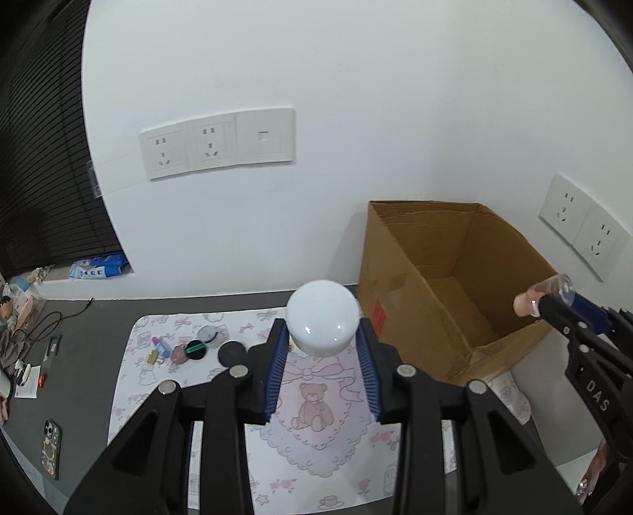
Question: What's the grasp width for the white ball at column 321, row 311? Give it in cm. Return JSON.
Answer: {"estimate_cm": 3.5}

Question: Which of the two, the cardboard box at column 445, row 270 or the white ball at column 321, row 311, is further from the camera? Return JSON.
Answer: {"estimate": "cardboard box"}

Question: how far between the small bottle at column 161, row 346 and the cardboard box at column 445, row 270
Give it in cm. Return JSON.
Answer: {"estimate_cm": 66.0}

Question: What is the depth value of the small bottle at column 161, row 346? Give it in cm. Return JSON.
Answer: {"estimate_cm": 38.3}

